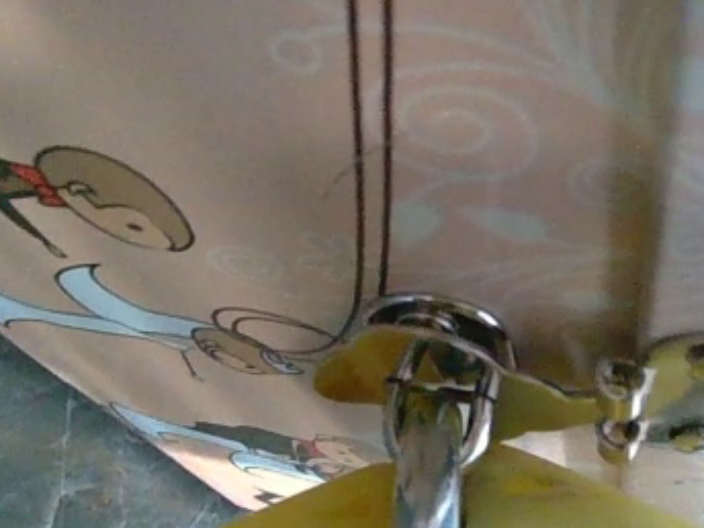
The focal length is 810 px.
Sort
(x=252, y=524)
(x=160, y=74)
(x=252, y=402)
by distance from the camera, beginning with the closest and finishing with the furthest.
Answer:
1. (x=160, y=74)
2. (x=252, y=524)
3. (x=252, y=402)

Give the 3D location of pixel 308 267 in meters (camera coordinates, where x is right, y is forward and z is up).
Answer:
(-0.004, 0.073, 0.000)

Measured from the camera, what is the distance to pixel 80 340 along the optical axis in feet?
0.329

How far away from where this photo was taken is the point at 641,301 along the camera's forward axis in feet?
0.218

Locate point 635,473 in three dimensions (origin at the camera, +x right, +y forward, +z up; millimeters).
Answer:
(34, 94, -25)

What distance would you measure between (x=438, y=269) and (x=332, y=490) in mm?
27

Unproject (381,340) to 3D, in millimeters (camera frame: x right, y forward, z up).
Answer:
(3, 76, -7)

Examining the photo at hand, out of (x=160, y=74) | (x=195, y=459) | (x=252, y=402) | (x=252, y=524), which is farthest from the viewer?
(x=195, y=459)

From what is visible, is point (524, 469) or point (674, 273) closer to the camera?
point (674, 273)

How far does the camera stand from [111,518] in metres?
0.134

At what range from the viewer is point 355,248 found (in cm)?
6.9

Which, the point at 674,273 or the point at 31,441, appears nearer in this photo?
the point at 674,273

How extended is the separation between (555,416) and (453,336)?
0.022 meters

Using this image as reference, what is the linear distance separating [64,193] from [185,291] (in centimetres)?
1.7

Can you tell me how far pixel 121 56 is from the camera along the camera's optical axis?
55 millimetres

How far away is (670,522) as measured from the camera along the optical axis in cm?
7.1

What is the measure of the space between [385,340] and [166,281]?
0.022 meters

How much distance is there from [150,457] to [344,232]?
88 mm

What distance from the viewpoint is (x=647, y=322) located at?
0.069 m

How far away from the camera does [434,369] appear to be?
0.076 meters

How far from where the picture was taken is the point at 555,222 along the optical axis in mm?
61

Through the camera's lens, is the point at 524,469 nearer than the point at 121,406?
Yes

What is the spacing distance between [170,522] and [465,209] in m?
0.110
